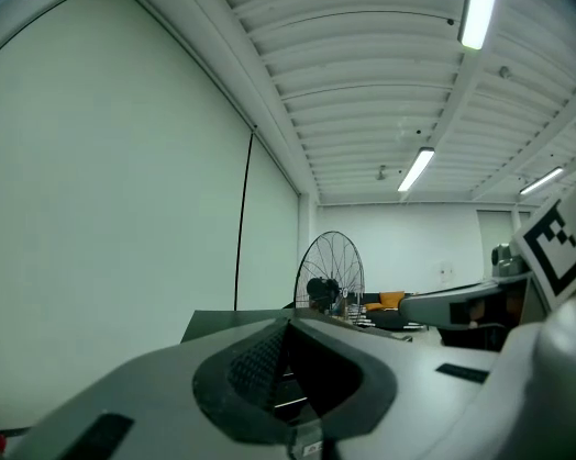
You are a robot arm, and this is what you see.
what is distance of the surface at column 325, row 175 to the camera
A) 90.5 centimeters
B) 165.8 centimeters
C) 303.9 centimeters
C
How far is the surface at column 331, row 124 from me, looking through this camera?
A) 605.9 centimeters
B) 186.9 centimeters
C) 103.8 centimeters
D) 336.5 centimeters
B
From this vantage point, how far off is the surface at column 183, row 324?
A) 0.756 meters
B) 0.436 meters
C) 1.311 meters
A
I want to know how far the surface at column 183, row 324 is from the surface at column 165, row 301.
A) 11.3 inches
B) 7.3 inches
B
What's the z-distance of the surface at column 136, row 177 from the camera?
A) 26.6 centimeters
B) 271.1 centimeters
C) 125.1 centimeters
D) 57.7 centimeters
D
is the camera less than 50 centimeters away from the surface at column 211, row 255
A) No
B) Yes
A
